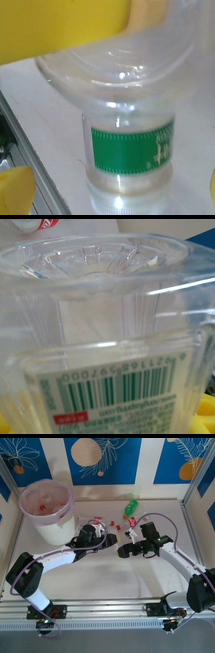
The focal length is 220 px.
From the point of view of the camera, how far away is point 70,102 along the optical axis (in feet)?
1.129

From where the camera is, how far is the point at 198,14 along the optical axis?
0.745 ft

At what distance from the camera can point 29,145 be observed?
1.338 ft

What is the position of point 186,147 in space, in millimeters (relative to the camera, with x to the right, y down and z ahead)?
(81, 41, 223)

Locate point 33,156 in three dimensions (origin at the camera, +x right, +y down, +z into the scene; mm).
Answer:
(-129, 87, 396)

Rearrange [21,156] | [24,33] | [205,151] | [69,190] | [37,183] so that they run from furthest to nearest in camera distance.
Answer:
[21,156] → [37,183] → [69,190] → [205,151] → [24,33]

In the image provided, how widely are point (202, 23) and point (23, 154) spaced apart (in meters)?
0.362

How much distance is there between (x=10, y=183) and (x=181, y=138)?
0.610ft

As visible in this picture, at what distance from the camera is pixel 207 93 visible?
0.707 feet

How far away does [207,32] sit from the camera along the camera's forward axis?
0.726ft

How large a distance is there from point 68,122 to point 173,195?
0.609ft

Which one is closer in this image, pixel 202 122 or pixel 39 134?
pixel 202 122

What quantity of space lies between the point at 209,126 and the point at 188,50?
83 millimetres

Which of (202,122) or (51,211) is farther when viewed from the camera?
(51,211)

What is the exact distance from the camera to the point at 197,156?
215mm

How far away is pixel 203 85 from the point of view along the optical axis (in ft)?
0.716

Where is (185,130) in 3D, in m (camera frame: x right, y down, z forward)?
(0.081, 0.024, 0.226)

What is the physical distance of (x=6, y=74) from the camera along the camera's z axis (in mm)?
496

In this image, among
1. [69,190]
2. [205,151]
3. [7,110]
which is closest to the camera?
[205,151]

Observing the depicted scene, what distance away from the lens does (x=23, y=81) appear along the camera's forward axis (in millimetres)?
444

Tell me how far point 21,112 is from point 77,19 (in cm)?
41.0

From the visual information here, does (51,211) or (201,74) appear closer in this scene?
(201,74)
